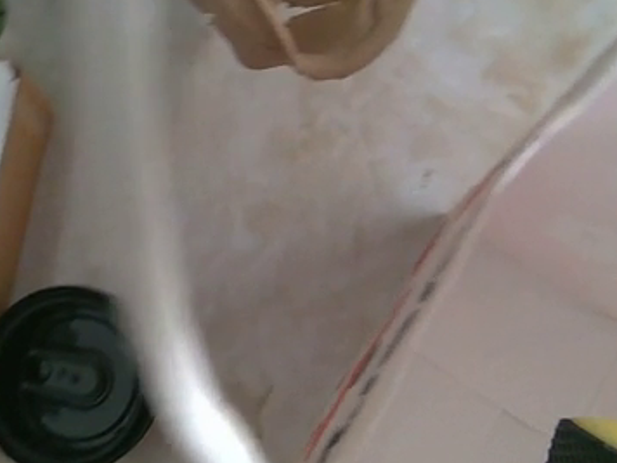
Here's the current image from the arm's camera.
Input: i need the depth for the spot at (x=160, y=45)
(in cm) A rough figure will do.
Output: 40 cm
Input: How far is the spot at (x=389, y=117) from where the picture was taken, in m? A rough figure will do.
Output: 0.39 m
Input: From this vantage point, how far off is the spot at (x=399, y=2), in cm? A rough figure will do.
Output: 24 cm
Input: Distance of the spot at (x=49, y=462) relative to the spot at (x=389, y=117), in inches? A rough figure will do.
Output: 10 in
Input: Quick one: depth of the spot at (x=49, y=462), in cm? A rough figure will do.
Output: 31 cm
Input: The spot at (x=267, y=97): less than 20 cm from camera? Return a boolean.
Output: False
